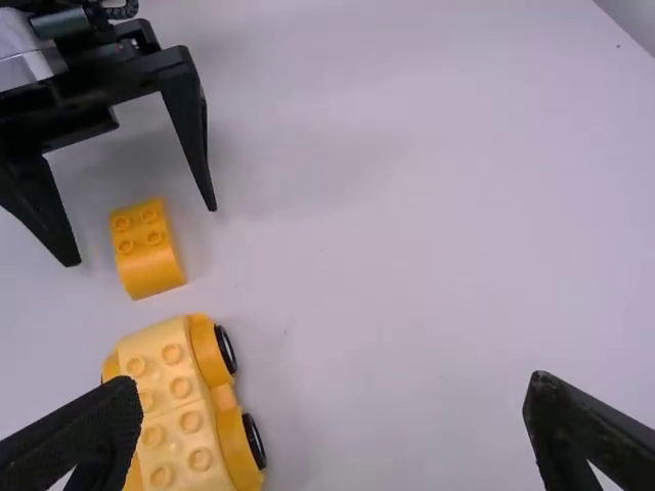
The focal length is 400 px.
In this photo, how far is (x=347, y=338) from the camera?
0.23m

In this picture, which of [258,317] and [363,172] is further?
[363,172]

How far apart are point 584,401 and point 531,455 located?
165 mm

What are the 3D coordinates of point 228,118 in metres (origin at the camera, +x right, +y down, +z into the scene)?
(-0.076, -0.100, 0.303)

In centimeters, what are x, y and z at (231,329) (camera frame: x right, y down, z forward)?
(-5.6, 4.6, 23.2)

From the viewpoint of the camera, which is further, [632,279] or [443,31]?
[443,31]

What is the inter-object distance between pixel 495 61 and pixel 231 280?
0.944 ft

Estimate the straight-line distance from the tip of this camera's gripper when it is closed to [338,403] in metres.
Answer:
0.13

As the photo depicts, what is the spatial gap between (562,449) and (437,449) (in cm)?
14.1

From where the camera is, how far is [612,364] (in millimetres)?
230

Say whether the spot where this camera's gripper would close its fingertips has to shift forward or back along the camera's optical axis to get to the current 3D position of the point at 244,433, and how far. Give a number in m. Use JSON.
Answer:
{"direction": "forward", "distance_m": 0.085}

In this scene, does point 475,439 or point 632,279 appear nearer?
point 475,439

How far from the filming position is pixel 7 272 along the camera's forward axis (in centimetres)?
24.3

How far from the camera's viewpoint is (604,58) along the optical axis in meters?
0.35

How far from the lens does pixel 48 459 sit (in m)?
0.07

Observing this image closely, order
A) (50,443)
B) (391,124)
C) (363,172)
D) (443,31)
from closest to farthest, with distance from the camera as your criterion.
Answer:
1. (50,443)
2. (363,172)
3. (391,124)
4. (443,31)

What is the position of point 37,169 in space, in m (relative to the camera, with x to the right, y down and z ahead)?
(-0.162, -0.045, 0.220)

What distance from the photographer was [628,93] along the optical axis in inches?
13.04

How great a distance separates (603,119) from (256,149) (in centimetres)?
27.4

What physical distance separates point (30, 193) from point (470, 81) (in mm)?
318

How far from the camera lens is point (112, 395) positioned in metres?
0.08

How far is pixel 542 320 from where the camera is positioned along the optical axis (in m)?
0.24

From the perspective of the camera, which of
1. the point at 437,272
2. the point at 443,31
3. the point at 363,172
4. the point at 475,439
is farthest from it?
the point at 443,31

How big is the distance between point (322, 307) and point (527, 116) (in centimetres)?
22.6

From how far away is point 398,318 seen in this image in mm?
238

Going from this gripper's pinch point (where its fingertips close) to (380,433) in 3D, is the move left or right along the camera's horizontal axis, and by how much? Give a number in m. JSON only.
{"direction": "right", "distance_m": 0.026}

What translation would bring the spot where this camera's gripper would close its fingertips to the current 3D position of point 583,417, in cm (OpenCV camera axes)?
(4.6, -0.4, -2.2)
